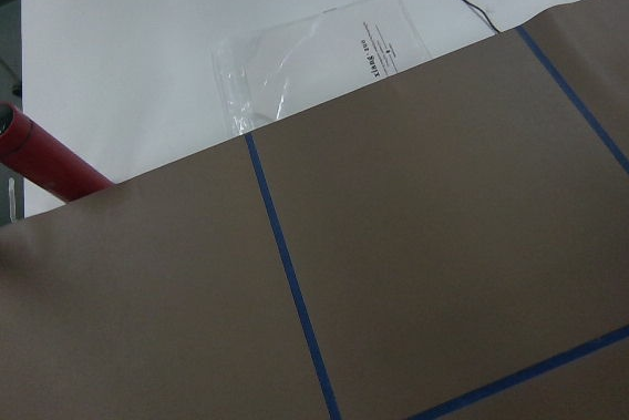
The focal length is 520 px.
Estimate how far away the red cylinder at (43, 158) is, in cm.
66.1
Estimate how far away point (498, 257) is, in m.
0.558
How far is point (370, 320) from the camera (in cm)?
54.7
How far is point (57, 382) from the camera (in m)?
0.567
